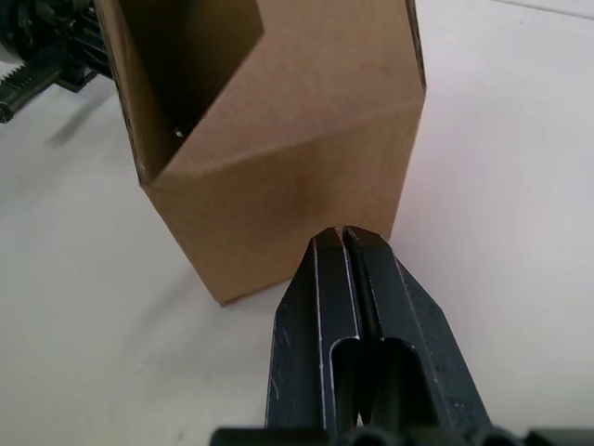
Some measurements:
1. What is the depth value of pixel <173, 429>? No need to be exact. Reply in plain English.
Around 10 cm.
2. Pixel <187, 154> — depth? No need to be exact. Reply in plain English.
7 cm, roughly.
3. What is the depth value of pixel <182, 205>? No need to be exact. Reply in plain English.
I'd say 8 cm.
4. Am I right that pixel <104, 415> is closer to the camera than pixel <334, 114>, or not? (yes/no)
no
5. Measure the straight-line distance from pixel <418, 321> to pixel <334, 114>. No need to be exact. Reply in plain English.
Somewhere around 5 cm.
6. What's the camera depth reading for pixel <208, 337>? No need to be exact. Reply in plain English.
Pixel <208, 337> sits about 11 cm away.
